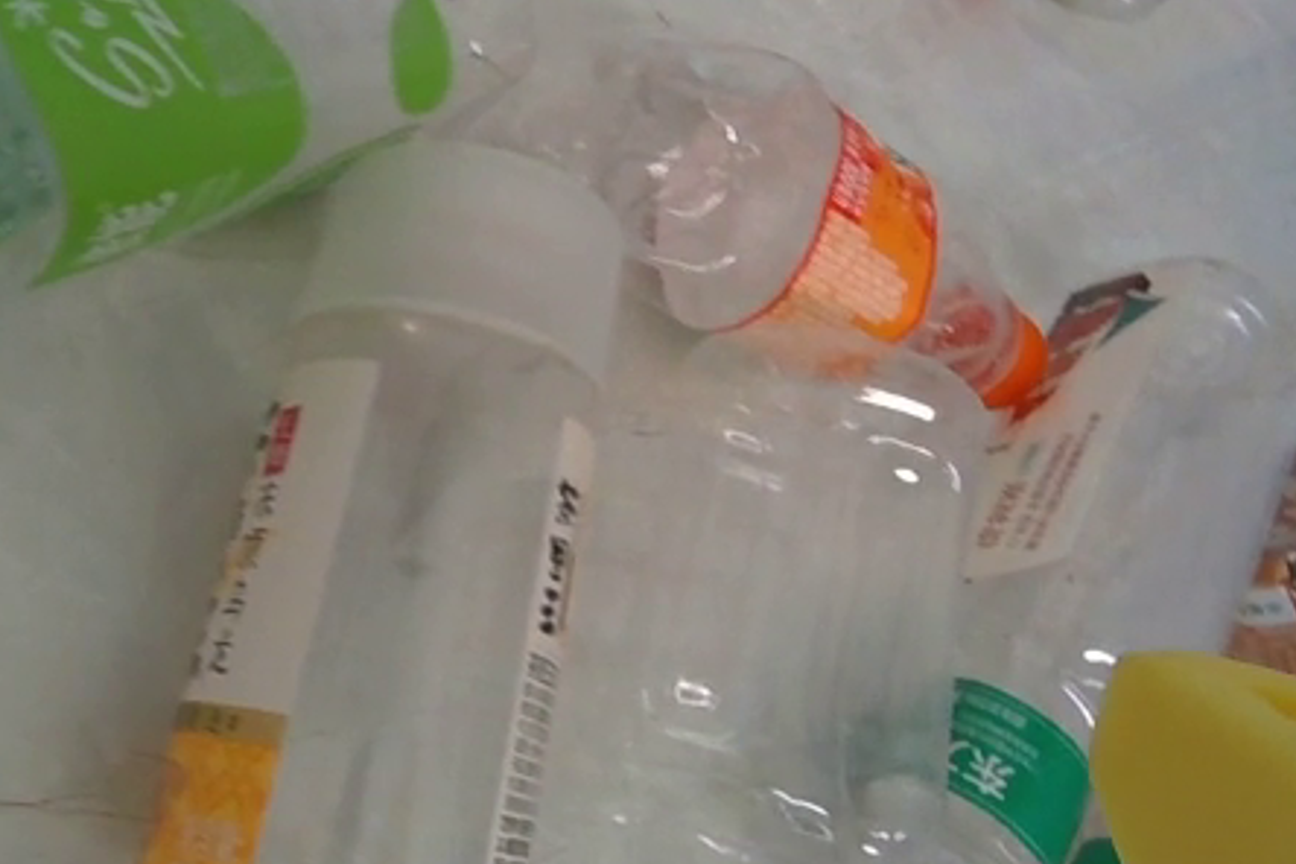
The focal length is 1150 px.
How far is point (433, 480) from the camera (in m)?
0.182
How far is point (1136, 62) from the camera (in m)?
0.459
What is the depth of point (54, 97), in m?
0.157
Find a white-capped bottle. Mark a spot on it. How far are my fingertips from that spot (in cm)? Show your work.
Where the fingertips would meet: at (521, 714), depth ≈ 9.3 cm
White-capped bottle: at (342, 833), depth ≈ 15.8 cm
Forward = object depth − fingertip depth = 15.8 − 9.3 = 6.5 cm
Right of the fingertips ≈ -2.4 cm
Down from the fingertips ≈ 4.1 cm
Straight-line distance = √(forward² + right² + down²) = √(6.5² + (-2.4)² + 4.1²) = 8.1 cm
